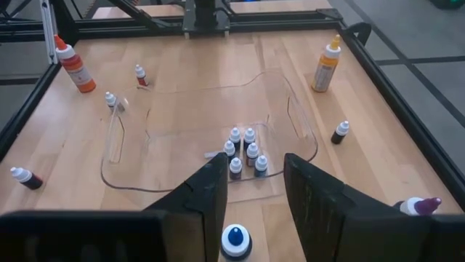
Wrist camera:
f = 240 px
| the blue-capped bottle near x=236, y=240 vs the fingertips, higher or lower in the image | lower |
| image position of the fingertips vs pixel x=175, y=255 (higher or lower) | higher |
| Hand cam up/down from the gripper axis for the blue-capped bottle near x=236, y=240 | down |
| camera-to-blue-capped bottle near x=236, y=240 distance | 22.8 cm |
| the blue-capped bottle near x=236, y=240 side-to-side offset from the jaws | left 0.8 cm |
